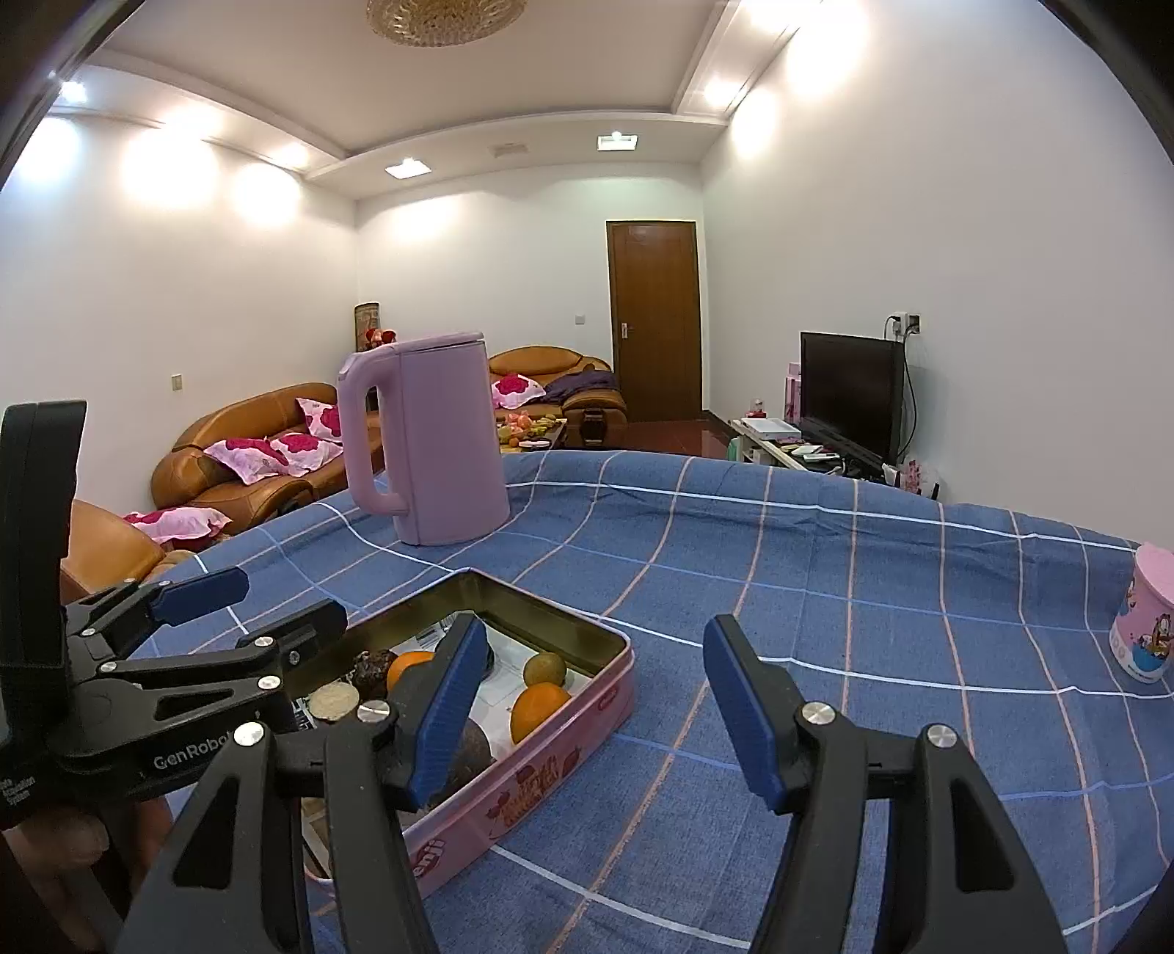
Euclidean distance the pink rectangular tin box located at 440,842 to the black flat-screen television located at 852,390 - 1.897 meters.
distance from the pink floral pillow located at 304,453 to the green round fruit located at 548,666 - 2.560 meters.
